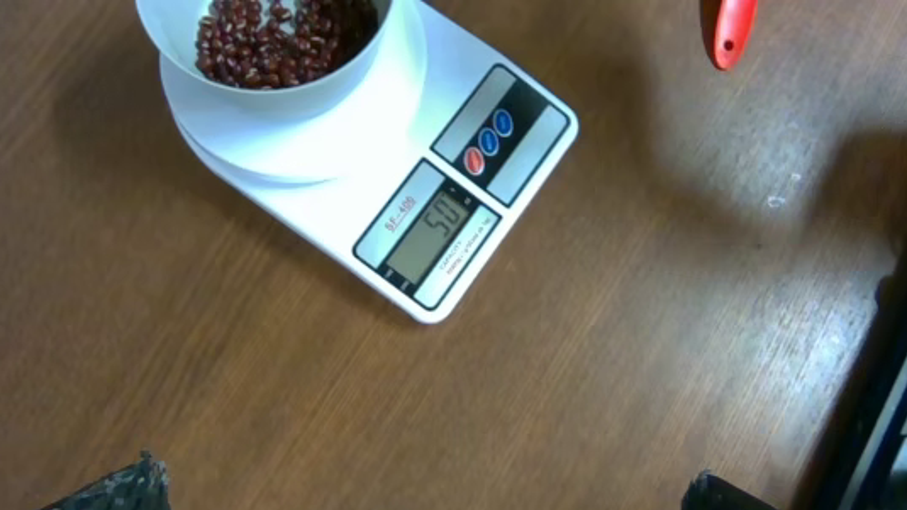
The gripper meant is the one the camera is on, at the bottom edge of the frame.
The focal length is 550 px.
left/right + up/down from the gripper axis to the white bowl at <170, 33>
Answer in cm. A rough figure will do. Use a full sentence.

Aligning the claw with the white bowl at <170, 33> in gripper coordinates takes 12 centimeters to the left and 7 centimeters up.

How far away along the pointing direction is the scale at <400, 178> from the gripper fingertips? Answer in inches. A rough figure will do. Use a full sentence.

Measured along the approach axis, the fingertips are short of the scale at <400, 178> by 9 inches.

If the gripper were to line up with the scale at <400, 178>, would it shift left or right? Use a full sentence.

Aligning the TCP with the scale at <400, 178> requires a shift to the left.

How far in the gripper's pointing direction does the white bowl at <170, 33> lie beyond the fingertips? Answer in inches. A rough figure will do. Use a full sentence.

The along-axis distance from the fingertips to the white bowl at <170, 33> works out to 9 inches.

